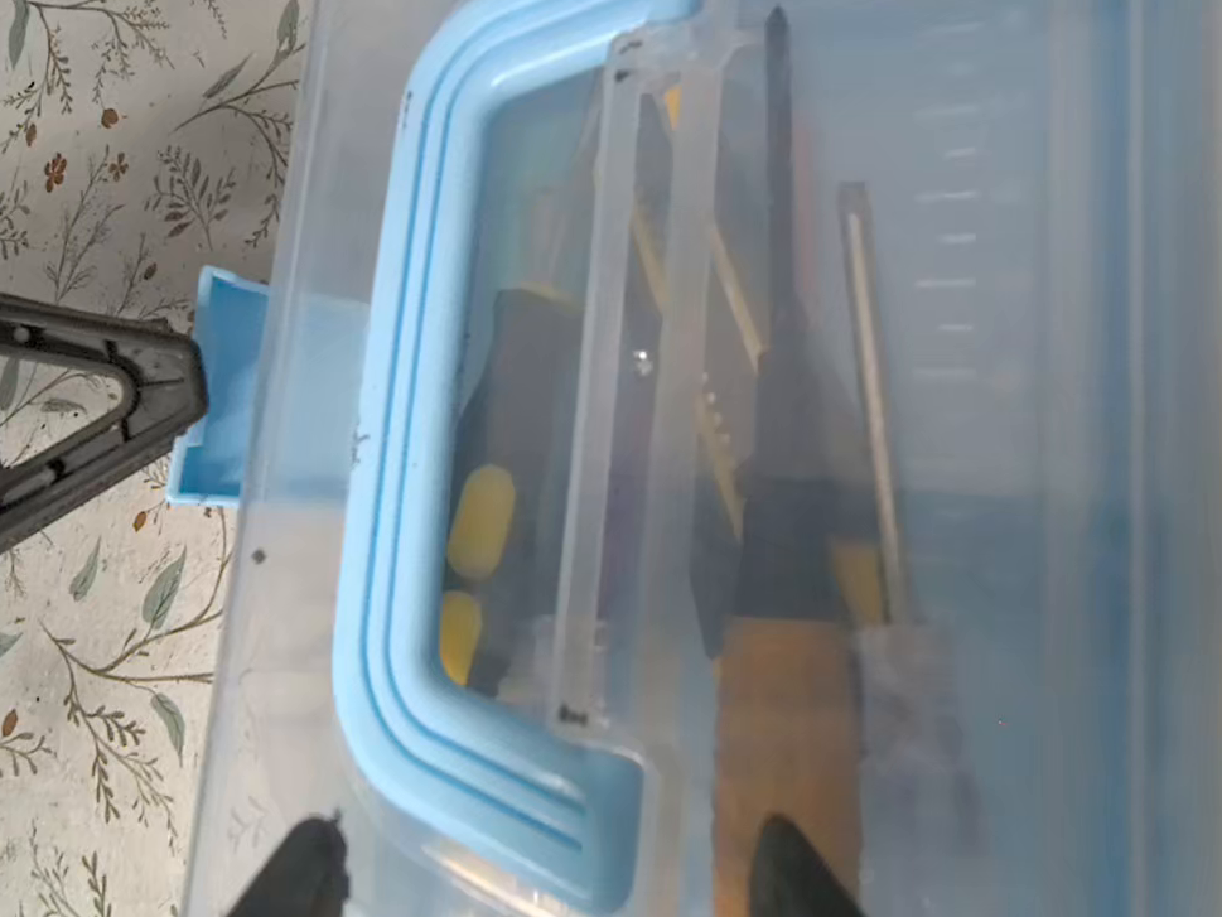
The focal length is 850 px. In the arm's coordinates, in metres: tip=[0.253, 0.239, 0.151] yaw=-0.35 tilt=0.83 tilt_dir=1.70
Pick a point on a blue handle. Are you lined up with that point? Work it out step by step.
Blue handle: at (413, 432)
Going straight down, the gripper lands at: (656, 800)
Gap right in the image ≈ -0.032 m
Gap up in the image ≈ 0.051 m
Image right, in the arm's axes = (cos(yaw), sin(yaw)) = (cos(-0.35), sin(-0.35)) = (0.939, -0.343)
Image up, in the arm's axes = (-sin(yaw), cos(yaw)) = (0.343, 0.939)
Move = gap right * image right + gap up * image up = -0.032 * (0.939, -0.343) + 0.051 * (0.343, 0.939) = (-0.013, 0.059) m
New position = tip + move = (0.253, 0.239) + (-0.013, 0.059) = (0.240, 0.298) m
Distance to move = sqrt((-0.013)^2 + 0.059^2) = 0.060 m
Lined up (within 0.02 m)? 0.060 >= 0.02, so no
